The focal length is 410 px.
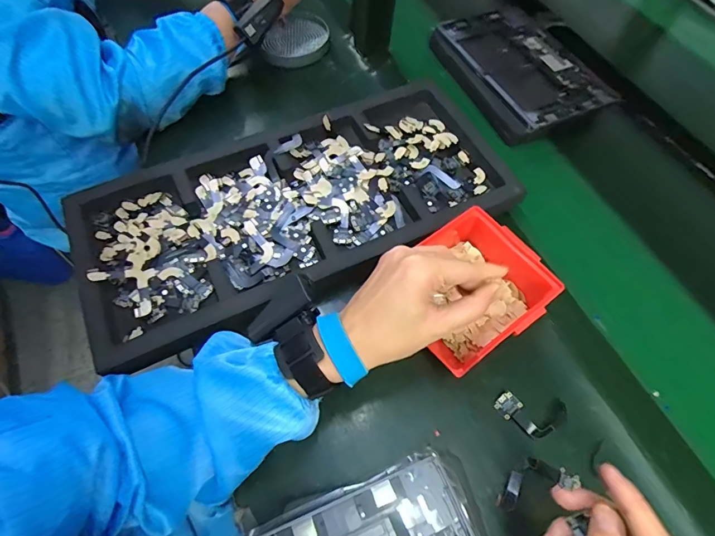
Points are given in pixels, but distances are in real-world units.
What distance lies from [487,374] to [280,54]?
537 millimetres

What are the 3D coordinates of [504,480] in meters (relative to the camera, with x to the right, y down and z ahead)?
(0.130, 0.188, 0.362)

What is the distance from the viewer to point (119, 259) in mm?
441

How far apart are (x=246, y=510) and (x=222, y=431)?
0.309 ft

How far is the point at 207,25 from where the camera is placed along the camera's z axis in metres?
0.521

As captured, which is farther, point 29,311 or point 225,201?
point 29,311

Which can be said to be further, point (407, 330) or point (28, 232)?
point (28, 232)

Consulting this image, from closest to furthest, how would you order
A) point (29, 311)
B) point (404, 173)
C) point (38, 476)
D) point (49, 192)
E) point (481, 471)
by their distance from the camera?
point (38, 476), point (481, 471), point (404, 173), point (49, 192), point (29, 311)

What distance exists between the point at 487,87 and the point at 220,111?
0.385 meters

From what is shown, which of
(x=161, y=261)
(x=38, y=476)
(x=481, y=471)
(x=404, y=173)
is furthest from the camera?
(x=404, y=173)

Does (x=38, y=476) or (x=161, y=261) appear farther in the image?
(x=161, y=261)

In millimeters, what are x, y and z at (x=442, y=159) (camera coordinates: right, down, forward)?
(108, -138, 519)

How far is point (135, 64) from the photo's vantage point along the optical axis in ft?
1.643

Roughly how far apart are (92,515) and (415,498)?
9.40 inches

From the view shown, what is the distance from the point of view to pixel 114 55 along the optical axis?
0.499 m

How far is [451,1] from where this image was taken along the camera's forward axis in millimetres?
921

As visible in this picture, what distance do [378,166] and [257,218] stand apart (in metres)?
0.161

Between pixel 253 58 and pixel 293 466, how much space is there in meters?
0.556

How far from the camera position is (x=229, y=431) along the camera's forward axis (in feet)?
0.994

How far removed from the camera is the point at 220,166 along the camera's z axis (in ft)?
1.648

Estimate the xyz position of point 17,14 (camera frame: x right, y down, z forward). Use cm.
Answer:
(-36.4, -27.2, 43.8)

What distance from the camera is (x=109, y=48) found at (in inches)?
19.70

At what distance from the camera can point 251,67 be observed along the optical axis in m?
0.619
